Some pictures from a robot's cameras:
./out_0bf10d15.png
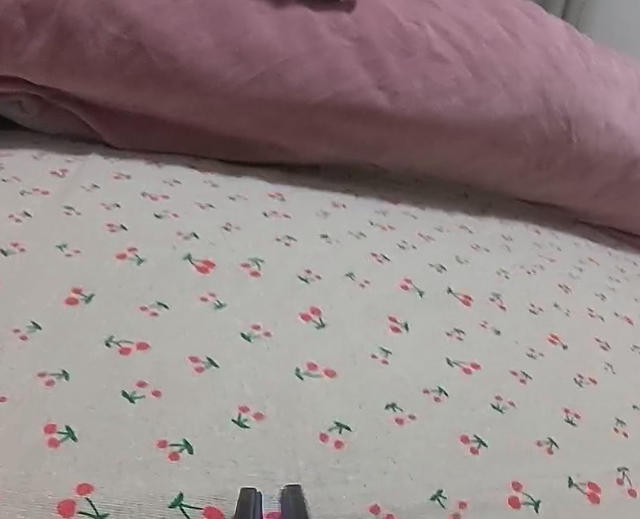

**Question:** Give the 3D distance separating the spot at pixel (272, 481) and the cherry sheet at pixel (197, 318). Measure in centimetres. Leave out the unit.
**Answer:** 9.4

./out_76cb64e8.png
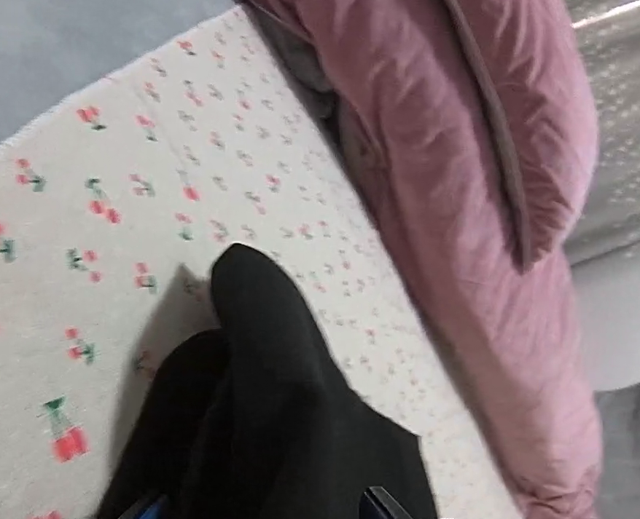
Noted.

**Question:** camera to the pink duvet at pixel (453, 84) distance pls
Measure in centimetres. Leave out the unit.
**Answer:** 55.9

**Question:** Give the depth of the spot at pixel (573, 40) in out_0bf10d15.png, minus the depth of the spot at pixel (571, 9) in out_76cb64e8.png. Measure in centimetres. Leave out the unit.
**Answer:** -148.3

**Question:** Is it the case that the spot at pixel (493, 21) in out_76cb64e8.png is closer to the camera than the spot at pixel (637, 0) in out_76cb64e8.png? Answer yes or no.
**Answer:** yes

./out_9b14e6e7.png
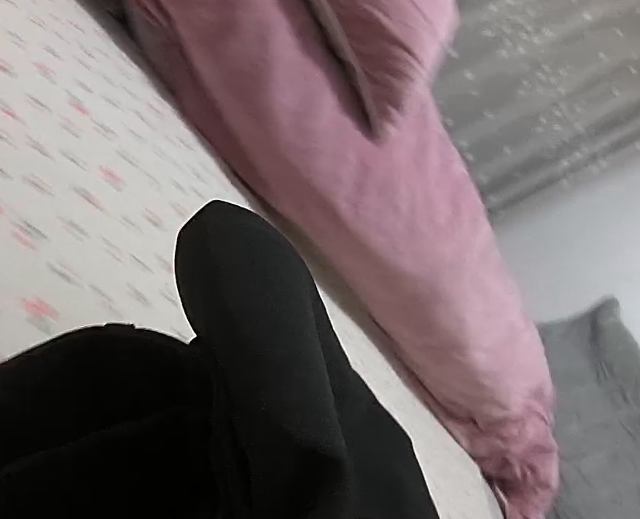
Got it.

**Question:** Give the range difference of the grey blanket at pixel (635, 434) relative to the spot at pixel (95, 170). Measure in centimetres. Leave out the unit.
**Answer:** 111.5

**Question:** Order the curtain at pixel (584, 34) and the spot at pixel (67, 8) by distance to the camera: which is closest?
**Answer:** spot at pixel (67, 8)

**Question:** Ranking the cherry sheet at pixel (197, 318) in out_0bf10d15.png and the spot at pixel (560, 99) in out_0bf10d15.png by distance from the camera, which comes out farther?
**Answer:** spot at pixel (560, 99) in out_0bf10d15.png

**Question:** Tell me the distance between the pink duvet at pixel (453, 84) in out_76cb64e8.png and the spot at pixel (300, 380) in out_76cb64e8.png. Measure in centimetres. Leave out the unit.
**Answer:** 48.0

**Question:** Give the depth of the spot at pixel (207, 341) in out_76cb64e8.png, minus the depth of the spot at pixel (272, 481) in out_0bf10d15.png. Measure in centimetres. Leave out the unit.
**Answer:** 2.9

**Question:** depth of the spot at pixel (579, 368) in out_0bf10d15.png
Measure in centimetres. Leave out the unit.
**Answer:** 28.1

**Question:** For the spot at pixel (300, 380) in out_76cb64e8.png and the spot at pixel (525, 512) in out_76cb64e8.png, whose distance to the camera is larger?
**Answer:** spot at pixel (525, 512) in out_76cb64e8.png

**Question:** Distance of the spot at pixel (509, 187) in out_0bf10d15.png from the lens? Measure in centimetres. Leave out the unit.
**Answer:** 50.1

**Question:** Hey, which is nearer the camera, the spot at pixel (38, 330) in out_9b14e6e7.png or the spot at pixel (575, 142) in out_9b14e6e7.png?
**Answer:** spot at pixel (38, 330) in out_9b14e6e7.png

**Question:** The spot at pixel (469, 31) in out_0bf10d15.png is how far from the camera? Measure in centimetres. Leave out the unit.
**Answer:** 47.6

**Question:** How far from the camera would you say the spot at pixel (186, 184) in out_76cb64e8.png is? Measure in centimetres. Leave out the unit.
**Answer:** 25.2

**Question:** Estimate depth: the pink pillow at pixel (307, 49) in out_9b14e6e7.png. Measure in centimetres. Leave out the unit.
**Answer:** 55.0

